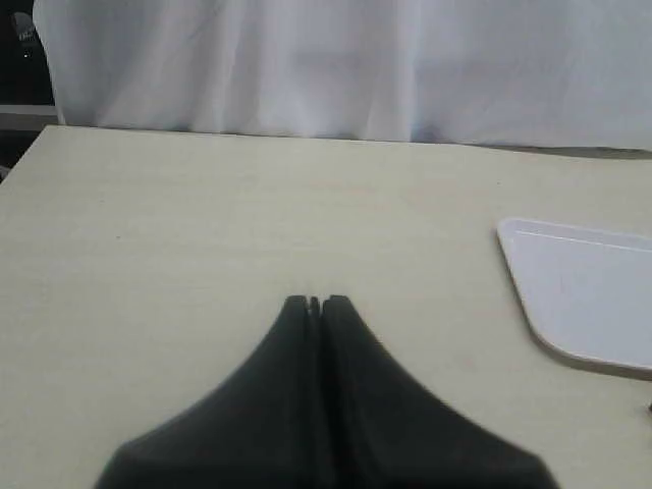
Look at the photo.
distance from camera to the tray near x=591, y=295? 17.8 in, roughly.
distance from camera to the spot at pixel x=202, y=338? Looks like 14.4 in.
how much farther is the spot at pixel x=63, y=58 compared to the spot at pixel x=404, y=274 5.7 in, approximately.
Based on this photo, what's the distance between the spot at pixel x=471, y=240 and the tray near x=591, y=295? I get 4.6 in.
Check: the spot at pixel x=633, y=195 nearer than 10 in to camera? Answer yes or no. No.
Which has the larger distance to the camera, the spot at pixel x=594, y=411 or the spot at pixel x=471, y=240? My answer is the spot at pixel x=471, y=240.
Is the spot at pixel x=600, y=297 out past 30 in from the camera? Answer yes or no. No.
Estimate the real-world distance between the spot at pixel x=63, y=58 and the spot at pixel x=633, y=195. That's roughly 28.1 in.
